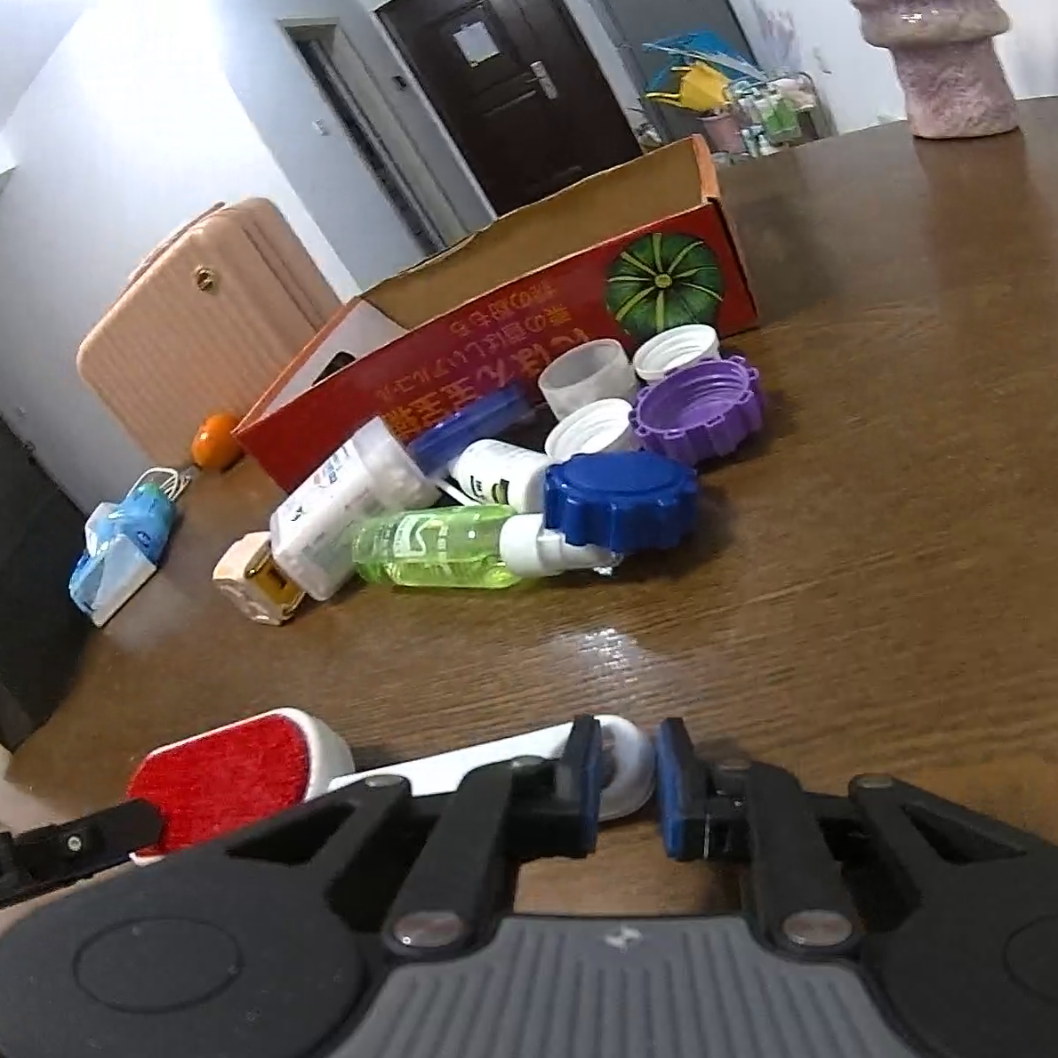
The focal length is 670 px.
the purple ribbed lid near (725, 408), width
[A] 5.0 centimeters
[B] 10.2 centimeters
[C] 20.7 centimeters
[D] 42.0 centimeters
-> A
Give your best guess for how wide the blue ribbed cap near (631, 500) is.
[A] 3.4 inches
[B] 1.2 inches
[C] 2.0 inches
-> C
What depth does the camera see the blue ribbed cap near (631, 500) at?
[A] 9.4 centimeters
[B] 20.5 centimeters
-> B
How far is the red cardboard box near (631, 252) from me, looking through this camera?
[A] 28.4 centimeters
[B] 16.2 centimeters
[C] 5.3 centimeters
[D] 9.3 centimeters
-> A
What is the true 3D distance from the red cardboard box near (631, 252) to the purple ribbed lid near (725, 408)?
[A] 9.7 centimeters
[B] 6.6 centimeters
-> A
